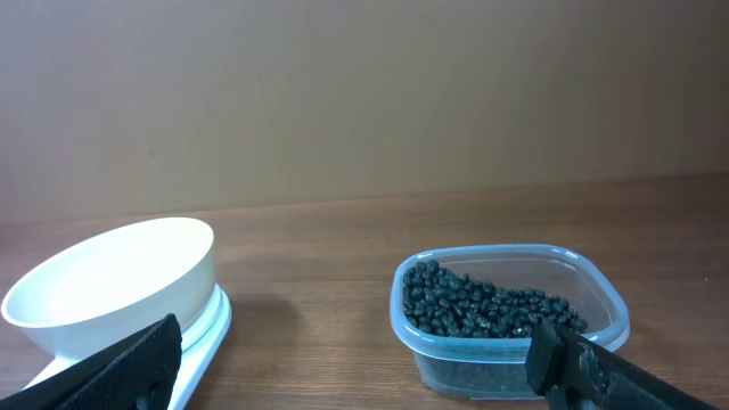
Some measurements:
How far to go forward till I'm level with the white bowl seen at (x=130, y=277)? It's 10.1 inches.
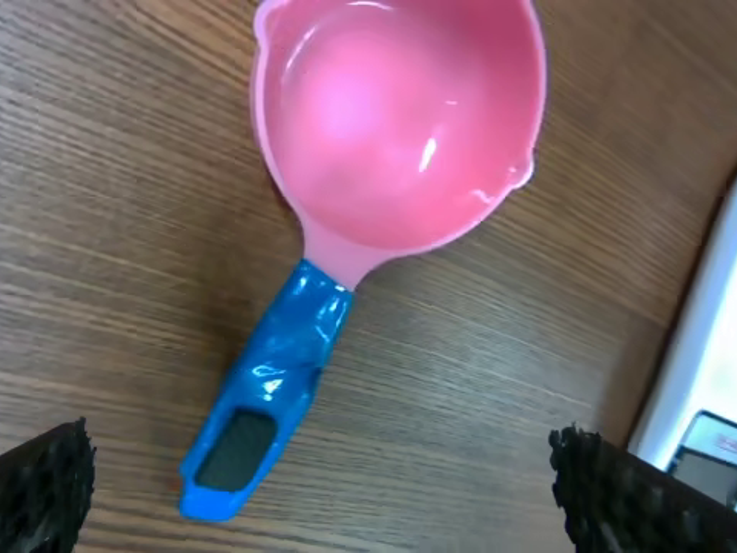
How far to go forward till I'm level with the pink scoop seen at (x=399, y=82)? It's 3.3 inches.
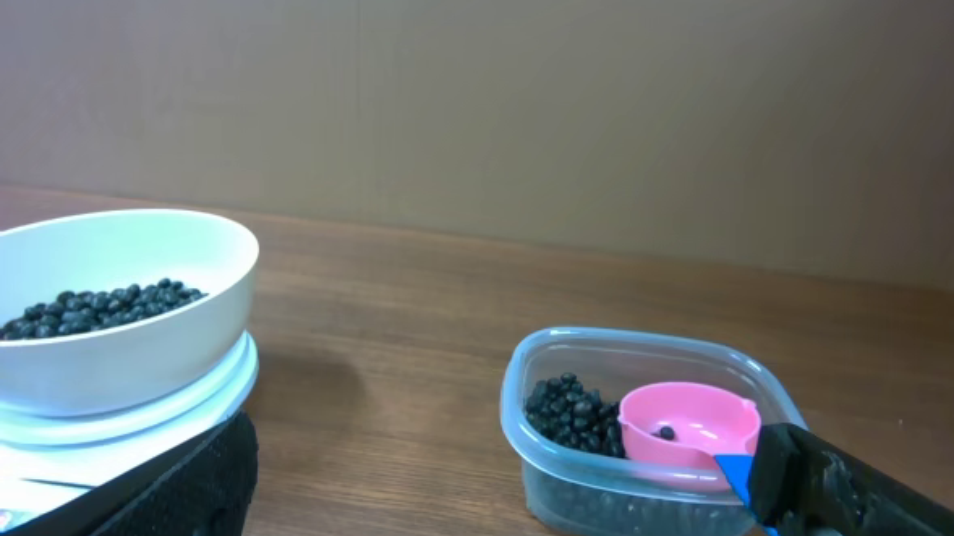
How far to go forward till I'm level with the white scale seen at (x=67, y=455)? It's 5.2 inches.
